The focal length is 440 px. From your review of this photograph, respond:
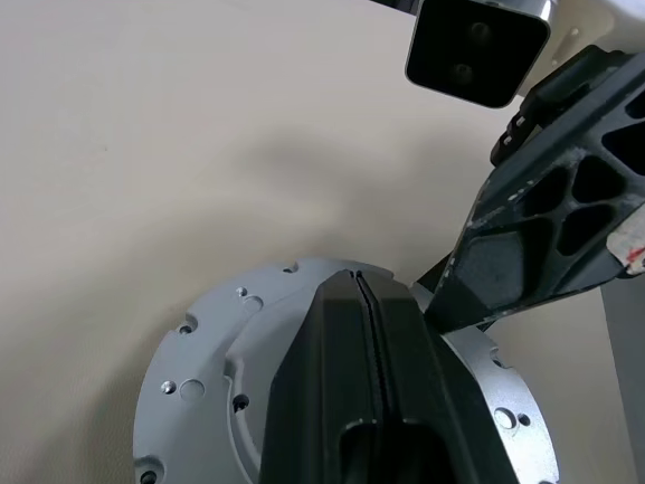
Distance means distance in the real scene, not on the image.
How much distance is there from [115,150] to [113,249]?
0.062 m

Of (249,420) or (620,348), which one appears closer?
(249,420)

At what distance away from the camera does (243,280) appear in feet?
0.425

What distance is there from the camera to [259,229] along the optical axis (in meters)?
0.187

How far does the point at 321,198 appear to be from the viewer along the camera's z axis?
0.213 m

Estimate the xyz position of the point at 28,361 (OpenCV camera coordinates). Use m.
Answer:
(-0.084, 0.034, 0.123)

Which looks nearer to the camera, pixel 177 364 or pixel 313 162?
pixel 177 364

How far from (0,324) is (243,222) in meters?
0.092

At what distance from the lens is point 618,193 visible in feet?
0.266

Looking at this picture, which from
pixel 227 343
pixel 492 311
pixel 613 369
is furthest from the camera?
pixel 613 369

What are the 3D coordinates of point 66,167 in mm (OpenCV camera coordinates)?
(-108, -31, 183)

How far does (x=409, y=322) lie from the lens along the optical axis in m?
0.069

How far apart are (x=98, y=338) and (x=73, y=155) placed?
9.6 centimetres

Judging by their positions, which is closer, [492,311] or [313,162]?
[492,311]

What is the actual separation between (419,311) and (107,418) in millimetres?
95

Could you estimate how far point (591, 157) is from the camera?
8.3cm

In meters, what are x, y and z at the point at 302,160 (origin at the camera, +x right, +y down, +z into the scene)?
(-0.010, -0.042, 0.229)

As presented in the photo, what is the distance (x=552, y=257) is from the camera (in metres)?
0.081

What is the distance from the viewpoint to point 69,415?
0.116 metres

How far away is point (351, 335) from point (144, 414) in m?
0.059

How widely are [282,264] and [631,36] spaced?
0.356ft

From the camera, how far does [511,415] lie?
0.101m

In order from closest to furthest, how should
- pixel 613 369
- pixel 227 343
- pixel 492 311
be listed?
1. pixel 492 311
2. pixel 227 343
3. pixel 613 369
